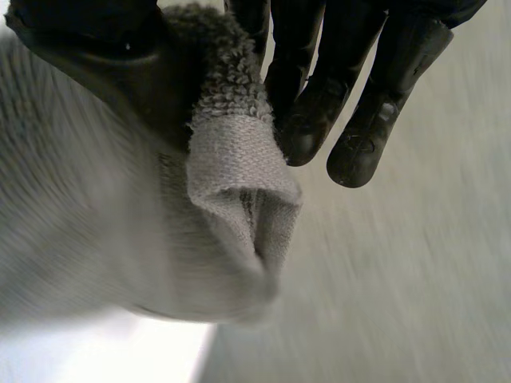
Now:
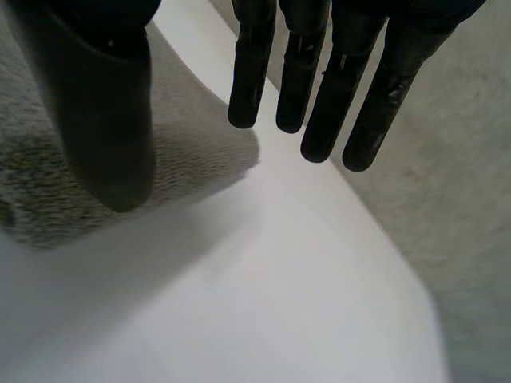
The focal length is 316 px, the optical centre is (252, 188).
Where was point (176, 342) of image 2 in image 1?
out of view
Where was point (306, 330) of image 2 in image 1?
out of view
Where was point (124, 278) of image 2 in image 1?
out of view
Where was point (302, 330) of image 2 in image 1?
out of view
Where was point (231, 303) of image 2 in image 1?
out of view
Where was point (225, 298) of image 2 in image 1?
out of view
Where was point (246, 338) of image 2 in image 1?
out of view
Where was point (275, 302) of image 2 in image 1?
out of view
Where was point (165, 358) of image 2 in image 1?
out of view
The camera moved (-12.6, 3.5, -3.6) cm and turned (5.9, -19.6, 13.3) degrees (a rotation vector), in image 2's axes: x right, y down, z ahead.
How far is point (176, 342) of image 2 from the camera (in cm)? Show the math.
In image 1: out of view, so can't triangulate
Estimated depth ≈ 17.2 cm
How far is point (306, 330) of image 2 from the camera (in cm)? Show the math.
In image 1: out of view, so can't triangulate
Estimated depth ≈ 26.1 cm
